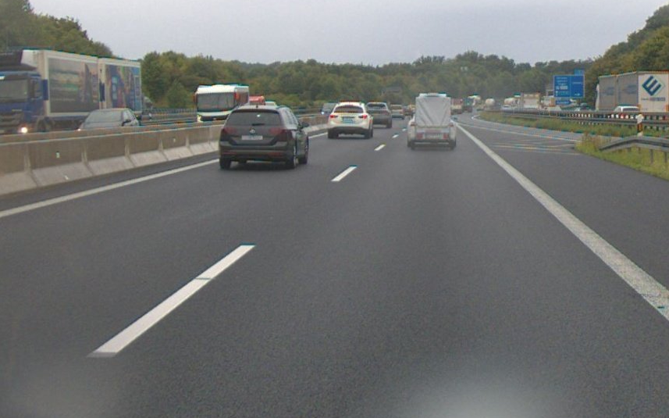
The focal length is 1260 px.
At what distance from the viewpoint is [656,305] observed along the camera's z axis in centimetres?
969

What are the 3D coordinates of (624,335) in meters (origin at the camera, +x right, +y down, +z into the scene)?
(1.97, 0.83, 8.55)

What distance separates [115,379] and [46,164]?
16.5 meters

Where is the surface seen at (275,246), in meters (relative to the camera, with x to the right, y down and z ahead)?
(-0.63, 0.39, 13.95)

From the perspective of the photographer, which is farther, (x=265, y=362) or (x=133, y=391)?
(x=265, y=362)

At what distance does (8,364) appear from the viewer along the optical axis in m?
7.89

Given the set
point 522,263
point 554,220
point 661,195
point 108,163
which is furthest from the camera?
point 108,163

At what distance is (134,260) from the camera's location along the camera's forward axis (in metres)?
12.5

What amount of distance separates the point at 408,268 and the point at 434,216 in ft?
19.2

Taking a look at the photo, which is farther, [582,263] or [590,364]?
[582,263]

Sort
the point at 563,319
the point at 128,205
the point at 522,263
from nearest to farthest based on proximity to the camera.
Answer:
1. the point at 563,319
2. the point at 522,263
3. the point at 128,205

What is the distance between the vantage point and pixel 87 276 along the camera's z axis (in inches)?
464

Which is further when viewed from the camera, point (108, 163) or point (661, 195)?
point (108, 163)

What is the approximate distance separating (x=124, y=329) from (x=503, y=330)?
2.65 m

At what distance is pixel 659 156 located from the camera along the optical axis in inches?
1364

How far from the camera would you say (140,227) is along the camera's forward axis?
1604 cm

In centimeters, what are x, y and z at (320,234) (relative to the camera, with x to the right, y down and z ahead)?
(-16, 28, 1519)

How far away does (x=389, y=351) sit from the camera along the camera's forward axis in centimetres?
803

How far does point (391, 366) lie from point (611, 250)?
21.6ft

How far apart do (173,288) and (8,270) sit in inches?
81.8

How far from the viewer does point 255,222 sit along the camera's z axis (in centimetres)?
1692

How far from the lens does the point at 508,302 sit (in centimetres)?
994

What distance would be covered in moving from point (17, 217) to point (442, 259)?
705 cm
